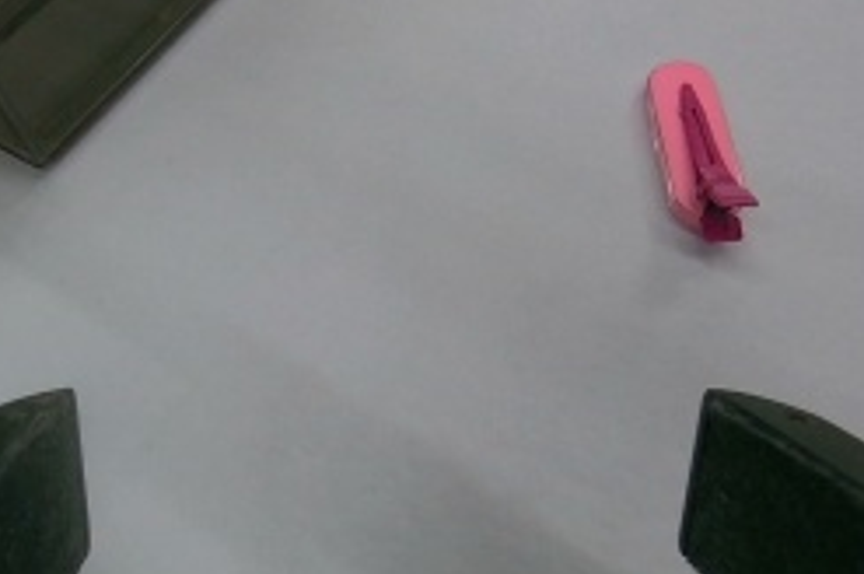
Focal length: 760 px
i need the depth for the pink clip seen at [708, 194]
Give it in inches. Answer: roughly 6.0 inches
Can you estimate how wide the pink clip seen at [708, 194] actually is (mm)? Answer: roughly 16 millimeters
